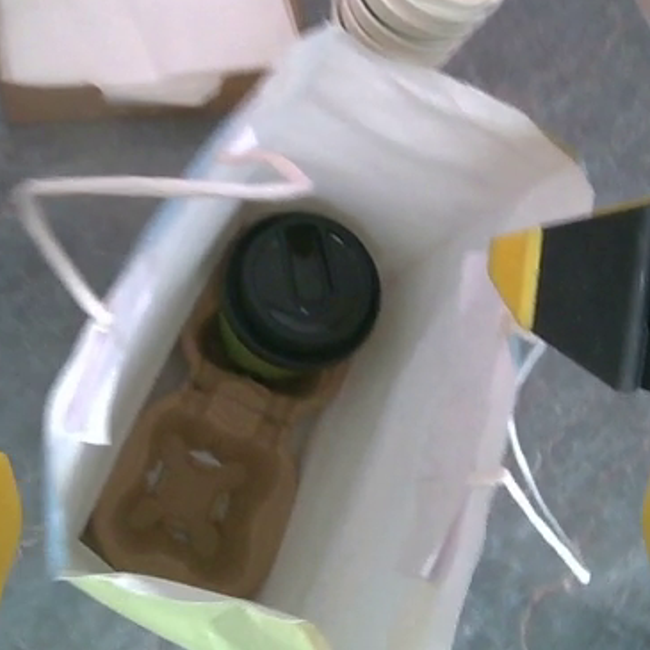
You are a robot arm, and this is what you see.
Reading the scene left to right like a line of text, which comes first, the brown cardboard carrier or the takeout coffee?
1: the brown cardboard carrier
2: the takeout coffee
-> 1
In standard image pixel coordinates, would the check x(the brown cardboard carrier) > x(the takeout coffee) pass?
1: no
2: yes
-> 1
